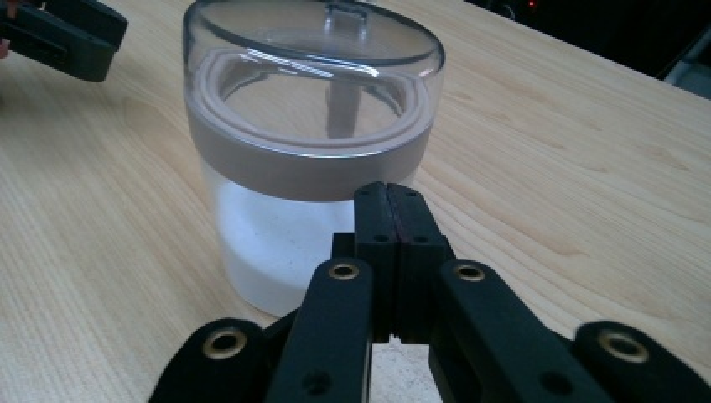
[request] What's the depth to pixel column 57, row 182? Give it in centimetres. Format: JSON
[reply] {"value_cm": 19.3}
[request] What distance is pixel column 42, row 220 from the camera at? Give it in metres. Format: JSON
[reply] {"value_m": 0.175}
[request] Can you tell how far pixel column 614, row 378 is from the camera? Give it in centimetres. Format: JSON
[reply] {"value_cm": 5.2}
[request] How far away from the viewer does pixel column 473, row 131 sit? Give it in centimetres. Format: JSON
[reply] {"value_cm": 27.6}
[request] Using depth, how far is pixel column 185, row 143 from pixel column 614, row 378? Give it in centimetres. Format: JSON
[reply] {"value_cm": 23.4}
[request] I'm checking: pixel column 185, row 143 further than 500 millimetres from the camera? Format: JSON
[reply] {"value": false}
